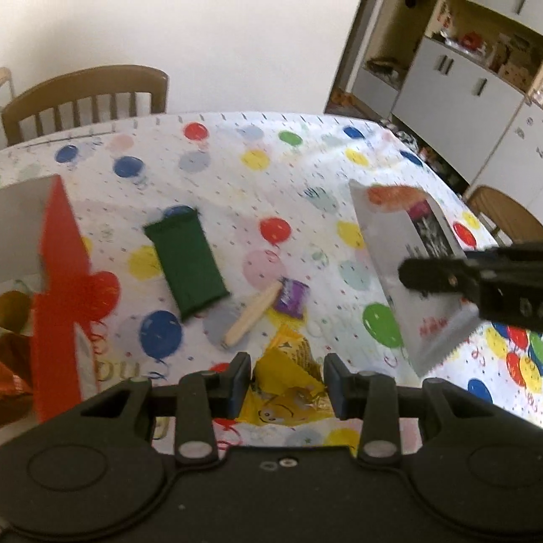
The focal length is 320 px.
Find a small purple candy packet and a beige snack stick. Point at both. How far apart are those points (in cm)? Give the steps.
Small purple candy packet: at (290, 302), depth ≈ 28.2 cm
Beige snack stick: at (266, 298), depth ≈ 27.8 cm
Gap across the image ≈ 2.1 cm
Depth gap = 28.2 - 27.8 = 0.4 cm
Distance = √(gap across the image² + depth gap²) = √(2.1² + 0.4²) = 2.1 cm
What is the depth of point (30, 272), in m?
0.230
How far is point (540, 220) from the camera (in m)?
1.382
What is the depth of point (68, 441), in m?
0.051
